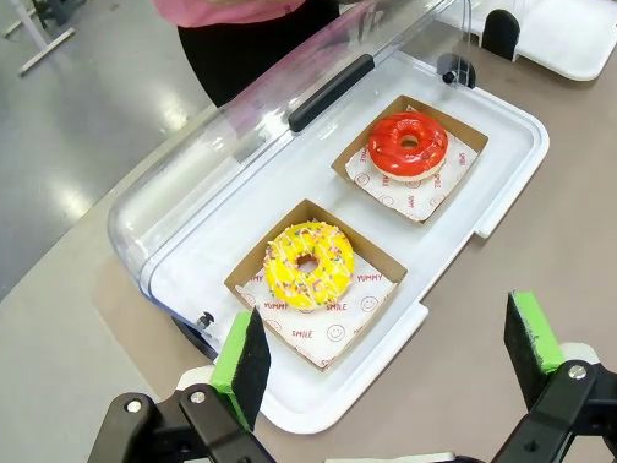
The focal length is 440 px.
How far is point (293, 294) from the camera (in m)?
0.42
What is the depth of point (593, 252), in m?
0.46
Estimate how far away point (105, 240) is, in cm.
149.7
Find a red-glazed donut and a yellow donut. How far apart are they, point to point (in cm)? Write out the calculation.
Red-glazed donut: pixel (407, 143), depth: about 51.9 cm
Yellow donut: pixel (320, 241), depth: about 44.4 cm
Offset in the image plane: about 14.0 cm
Depth offset = 51.9 - 44.4 = 7.5 cm
Distance = sqrt(offset in the image plane^2 + depth offset^2) = sqrt(14.0^2 + 7.5^2) = 15.9 cm
